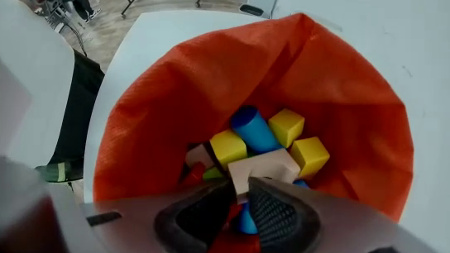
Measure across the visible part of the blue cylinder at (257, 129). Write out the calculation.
Real size ≈ 2.9 cm
Edge pixels: (243, 140), (267, 123)
Size in the image = √((267 - 243)² + (140 - 123)²) = 29 px
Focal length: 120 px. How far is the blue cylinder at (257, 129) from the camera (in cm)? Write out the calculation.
Distance from the camera = focal length × real size / size in the image = 120 × 2.9 / 29 = 12.0 cm
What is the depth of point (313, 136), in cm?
13.0
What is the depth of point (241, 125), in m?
0.112
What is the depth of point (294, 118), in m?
0.131
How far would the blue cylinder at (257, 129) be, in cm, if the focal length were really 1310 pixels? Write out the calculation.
Distance from the camera = focal length × real size / size in the image = 1310 × 2.9 / 29 = 131.0 cm
